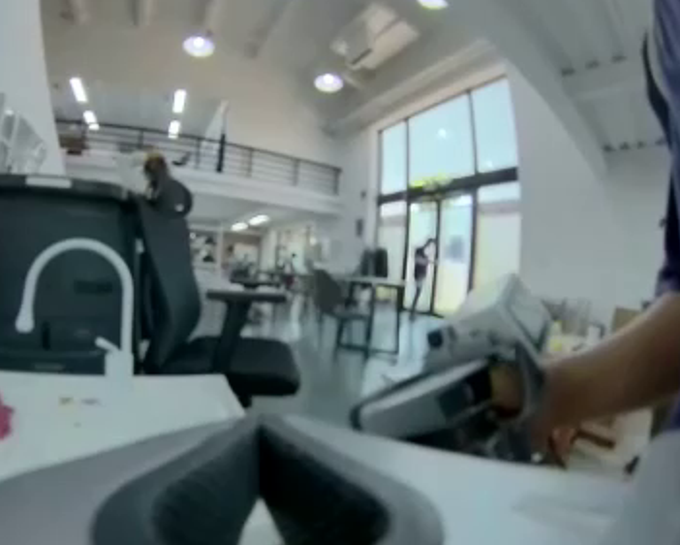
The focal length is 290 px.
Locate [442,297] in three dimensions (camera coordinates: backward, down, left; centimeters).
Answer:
(-547.0, 45.0, -188.7)

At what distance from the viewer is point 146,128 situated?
4.738 meters

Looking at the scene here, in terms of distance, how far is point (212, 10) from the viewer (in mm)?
4140

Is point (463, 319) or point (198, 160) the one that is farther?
point (198, 160)

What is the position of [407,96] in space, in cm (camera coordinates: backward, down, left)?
(-573.0, -360.7, -155.2)

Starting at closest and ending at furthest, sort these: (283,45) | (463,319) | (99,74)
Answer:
1. (463,319)
2. (99,74)
3. (283,45)

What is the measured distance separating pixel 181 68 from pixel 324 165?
403.6 centimetres

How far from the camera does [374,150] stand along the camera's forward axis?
265.43 inches

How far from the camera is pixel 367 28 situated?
4375 mm

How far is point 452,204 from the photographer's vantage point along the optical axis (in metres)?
5.435

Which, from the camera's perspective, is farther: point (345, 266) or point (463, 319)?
point (345, 266)

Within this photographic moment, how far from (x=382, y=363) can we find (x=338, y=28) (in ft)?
19.788

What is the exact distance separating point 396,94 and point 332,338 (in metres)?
5.141

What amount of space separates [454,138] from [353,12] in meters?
2.999

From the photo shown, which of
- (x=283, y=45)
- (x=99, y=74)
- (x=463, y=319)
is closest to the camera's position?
(x=463, y=319)

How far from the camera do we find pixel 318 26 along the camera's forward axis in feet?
15.818

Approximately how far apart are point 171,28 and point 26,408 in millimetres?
7328

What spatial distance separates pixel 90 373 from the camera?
637 millimetres

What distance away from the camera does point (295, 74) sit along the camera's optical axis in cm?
627.7

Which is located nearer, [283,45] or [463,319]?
[463,319]

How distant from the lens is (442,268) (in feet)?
18.107

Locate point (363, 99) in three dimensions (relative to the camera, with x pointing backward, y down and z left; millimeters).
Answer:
(-6152, -3816, -671)

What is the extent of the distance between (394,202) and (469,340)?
6515mm
